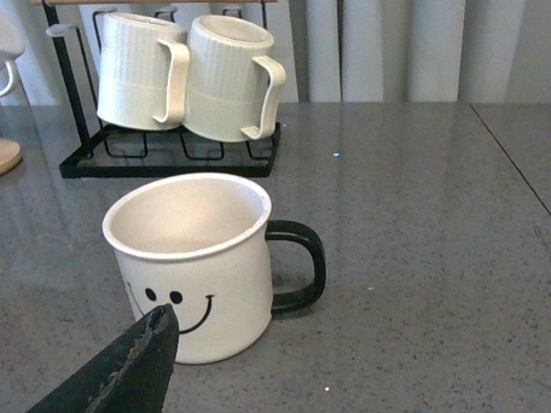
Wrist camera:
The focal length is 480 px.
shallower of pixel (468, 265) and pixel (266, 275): pixel (266, 275)
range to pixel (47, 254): 40.5 cm
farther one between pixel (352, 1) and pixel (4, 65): pixel (352, 1)
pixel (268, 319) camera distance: 31.5 cm
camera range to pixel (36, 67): 72.0 cm
